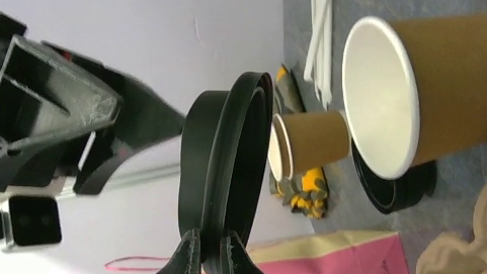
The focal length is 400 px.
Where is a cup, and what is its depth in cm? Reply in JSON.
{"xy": [436, 87], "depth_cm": 18.0}
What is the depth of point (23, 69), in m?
0.23
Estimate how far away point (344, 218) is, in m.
0.63
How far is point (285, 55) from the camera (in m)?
0.79
